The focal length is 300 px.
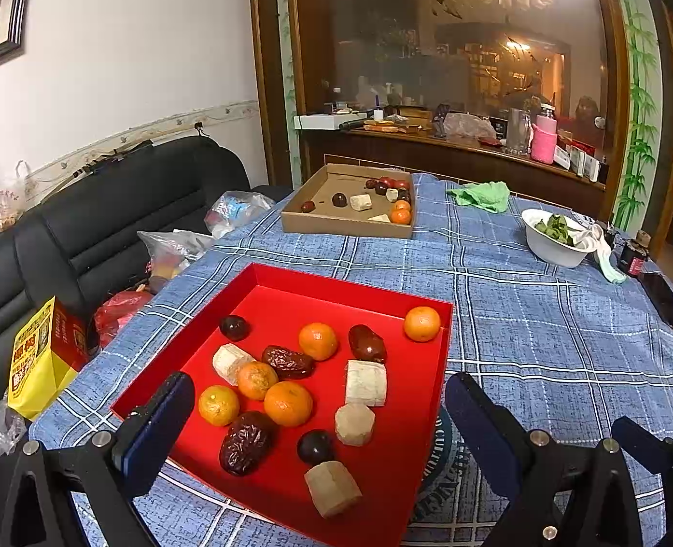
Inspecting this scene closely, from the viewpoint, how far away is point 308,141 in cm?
120.4

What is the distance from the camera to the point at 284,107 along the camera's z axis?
132.9 cm

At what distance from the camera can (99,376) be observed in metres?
0.22

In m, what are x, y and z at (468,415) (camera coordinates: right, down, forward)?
(0.045, 0.047, 0.085)

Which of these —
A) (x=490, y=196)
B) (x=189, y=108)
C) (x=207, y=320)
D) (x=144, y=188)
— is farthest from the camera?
(x=189, y=108)

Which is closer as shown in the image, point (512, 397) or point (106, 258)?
point (512, 397)

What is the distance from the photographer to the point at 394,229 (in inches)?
16.68

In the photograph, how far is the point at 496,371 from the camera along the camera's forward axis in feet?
0.80

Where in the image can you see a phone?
(664, 299)

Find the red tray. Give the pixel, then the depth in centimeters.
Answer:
(336, 294), 32.4 centimeters

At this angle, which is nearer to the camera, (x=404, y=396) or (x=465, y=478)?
(x=465, y=478)

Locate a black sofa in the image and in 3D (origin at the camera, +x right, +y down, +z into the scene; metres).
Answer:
(79, 231), at (-0.878, -0.159, 0.731)

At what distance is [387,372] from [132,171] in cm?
115.8

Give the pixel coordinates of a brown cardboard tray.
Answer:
(301, 219)

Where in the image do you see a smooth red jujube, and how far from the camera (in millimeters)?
(367,343), 249 millimeters

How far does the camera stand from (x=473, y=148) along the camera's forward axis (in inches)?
31.70

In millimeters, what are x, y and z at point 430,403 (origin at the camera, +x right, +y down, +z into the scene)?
(80, 108, 222)

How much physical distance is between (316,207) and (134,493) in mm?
539

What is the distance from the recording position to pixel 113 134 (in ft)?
2.95

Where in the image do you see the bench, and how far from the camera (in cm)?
[169, 195], 101.1 cm

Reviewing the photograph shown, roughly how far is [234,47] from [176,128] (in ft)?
1.97

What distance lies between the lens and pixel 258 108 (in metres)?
1.50

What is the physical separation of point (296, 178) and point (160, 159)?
0.74 metres
